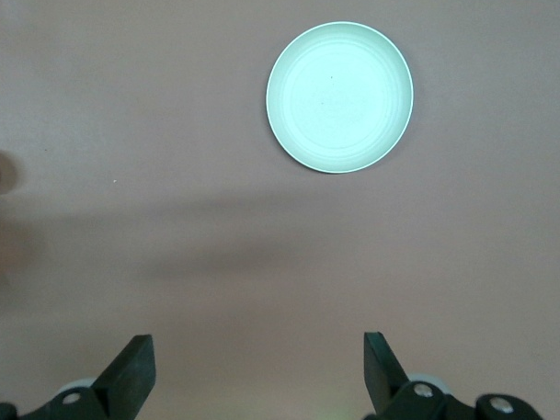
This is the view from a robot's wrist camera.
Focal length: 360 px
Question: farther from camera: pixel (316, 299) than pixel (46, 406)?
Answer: yes

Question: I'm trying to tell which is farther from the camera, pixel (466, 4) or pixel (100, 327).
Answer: pixel (100, 327)

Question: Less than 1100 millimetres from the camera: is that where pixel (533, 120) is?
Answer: yes

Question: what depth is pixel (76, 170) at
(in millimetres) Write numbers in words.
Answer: six hundred twelve millimetres

